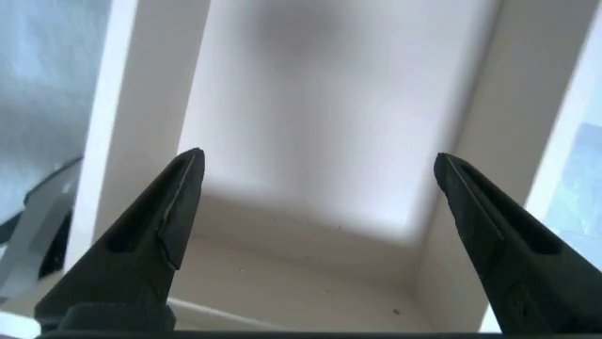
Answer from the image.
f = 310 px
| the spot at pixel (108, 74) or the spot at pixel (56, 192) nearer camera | the spot at pixel (108, 74) |
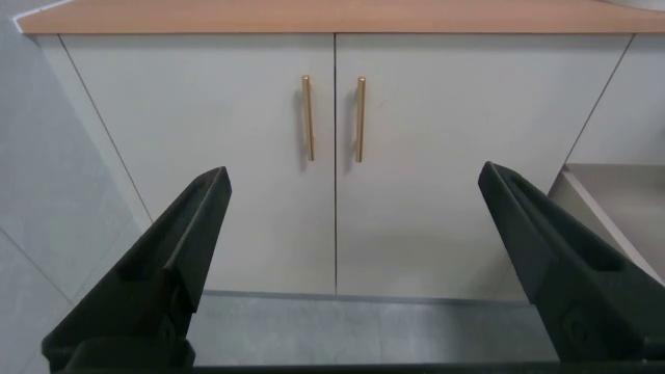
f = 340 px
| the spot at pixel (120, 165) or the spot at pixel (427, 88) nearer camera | the spot at pixel (427, 88) |
